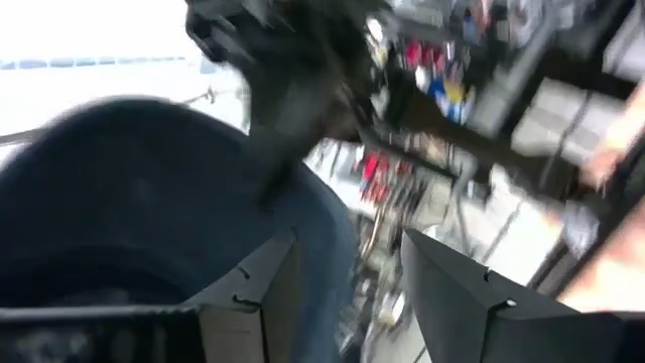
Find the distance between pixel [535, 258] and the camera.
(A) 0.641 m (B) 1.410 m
(A)
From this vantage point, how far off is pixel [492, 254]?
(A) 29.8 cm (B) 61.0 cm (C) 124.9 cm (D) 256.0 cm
(D)
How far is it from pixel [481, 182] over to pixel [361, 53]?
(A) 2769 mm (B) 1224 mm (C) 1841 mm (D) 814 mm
(D)
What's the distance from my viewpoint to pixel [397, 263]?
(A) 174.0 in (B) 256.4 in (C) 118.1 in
(A)
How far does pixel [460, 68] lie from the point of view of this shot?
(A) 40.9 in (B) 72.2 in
(A)
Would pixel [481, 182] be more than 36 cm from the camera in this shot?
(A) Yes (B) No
(A)
